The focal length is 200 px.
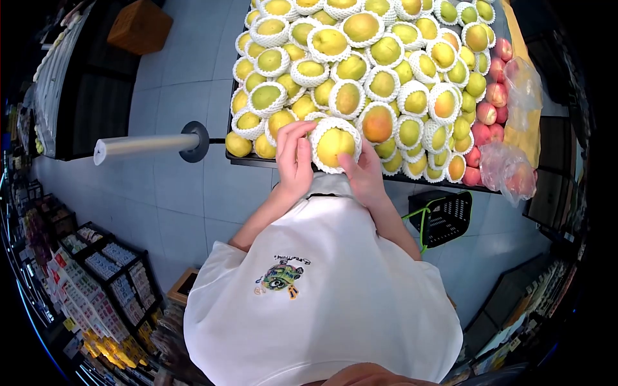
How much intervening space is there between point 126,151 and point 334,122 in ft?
7.092

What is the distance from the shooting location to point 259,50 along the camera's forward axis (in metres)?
0.410

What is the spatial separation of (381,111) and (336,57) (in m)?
0.151

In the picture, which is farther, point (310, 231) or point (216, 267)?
point (310, 231)

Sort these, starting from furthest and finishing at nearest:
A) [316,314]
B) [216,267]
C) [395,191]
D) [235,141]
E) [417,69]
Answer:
[395,191] → [235,141] → [417,69] → [216,267] → [316,314]

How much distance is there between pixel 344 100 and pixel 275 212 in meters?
0.270

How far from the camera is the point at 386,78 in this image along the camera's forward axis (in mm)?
364

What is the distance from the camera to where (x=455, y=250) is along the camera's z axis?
5.016 ft

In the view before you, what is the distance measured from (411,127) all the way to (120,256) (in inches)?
104.83

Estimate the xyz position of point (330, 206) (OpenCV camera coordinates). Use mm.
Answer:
(65, 52, 405)

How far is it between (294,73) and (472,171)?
627 mm

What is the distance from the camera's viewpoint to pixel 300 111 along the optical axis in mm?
460

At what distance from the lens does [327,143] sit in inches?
12.44

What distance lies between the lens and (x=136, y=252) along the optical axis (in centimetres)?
157.6

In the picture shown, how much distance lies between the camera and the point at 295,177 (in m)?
0.332

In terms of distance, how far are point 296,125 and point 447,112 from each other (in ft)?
1.250

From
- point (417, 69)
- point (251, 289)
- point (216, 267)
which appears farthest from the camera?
point (417, 69)

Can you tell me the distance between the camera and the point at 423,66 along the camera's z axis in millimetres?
320

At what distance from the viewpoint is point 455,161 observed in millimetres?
473

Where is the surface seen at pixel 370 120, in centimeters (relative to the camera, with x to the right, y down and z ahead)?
(15.3, -13.0, 38.9)

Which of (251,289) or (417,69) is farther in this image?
(417,69)

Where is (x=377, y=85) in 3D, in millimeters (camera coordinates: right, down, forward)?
(173, -213, 374)
